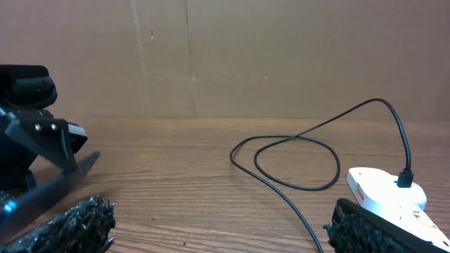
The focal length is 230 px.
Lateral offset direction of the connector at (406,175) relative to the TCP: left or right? Looks like right.
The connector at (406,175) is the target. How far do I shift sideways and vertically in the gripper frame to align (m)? Move 0.239 m to the right and 0.111 m down.
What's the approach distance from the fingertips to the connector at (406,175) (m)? Roughly 0.172 m.
